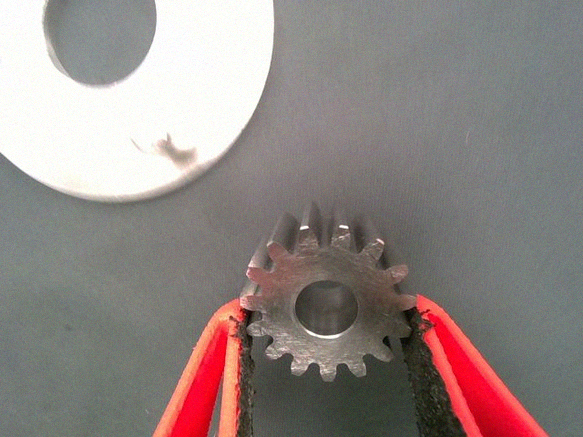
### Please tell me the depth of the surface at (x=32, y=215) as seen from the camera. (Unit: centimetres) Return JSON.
{"value_cm": 15.2}

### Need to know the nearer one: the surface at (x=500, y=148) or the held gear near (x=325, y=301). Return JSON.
{"value": "held gear near (x=325, y=301)"}

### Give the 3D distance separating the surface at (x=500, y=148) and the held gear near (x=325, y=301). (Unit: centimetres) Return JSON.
{"value_cm": 9.3}

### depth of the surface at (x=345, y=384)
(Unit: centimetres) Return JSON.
{"value_cm": 15.1}

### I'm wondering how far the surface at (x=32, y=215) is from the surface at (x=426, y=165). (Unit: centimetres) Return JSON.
{"value_cm": 16.8}

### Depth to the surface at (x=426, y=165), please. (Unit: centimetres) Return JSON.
{"value_cm": 13.4}

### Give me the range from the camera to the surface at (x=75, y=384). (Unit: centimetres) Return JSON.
{"value_cm": 16.2}

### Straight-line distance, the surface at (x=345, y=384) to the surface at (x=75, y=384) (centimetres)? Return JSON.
{"value_cm": 12.5}

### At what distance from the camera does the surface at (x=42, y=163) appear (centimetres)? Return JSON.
{"value_cm": 14.2}

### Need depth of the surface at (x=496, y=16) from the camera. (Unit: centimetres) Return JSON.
{"value_cm": 12.4}

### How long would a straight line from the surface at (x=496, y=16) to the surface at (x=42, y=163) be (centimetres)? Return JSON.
{"value_cm": 18.3}

